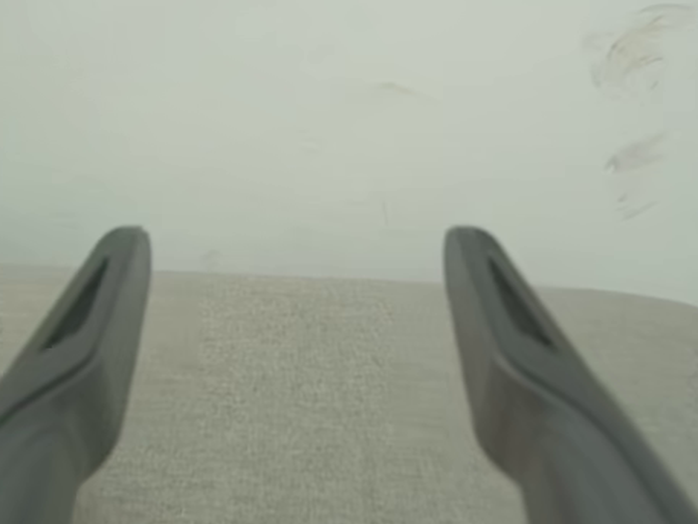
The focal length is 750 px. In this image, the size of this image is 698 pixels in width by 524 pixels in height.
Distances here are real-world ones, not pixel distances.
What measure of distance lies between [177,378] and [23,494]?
0.28 metres

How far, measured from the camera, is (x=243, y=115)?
1.913ft

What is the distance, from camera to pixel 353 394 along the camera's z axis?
13.56 inches

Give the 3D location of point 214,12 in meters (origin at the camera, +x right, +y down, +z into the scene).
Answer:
(-0.101, -0.189, 0.546)

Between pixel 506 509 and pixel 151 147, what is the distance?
41.0 centimetres

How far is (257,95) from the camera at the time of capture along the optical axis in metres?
0.58

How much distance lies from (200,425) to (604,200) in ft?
1.47

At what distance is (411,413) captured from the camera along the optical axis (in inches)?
13.39

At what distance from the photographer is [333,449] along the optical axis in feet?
1.02

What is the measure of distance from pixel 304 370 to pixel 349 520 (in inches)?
3.61

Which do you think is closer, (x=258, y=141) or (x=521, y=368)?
(x=521, y=368)

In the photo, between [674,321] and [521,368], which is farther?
[674,321]

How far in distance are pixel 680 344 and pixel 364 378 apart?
188mm

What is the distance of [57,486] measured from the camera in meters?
0.08

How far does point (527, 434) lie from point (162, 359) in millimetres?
294

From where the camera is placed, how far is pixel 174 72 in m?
0.56

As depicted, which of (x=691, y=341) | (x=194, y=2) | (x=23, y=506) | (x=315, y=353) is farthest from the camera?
(x=194, y=2)

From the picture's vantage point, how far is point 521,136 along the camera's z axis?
0.61 metres

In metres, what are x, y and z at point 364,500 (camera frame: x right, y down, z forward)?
(0.005, 0.090, 0.290)

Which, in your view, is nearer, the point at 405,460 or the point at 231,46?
the point at 405,460

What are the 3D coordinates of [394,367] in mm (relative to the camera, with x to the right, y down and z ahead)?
(22, 51, 369)

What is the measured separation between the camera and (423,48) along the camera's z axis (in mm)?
572

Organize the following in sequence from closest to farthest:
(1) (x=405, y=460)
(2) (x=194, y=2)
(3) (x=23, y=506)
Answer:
(3) (x=23, y=506) → (1) (x=405, y=460) → (2) (x=194, y=2)
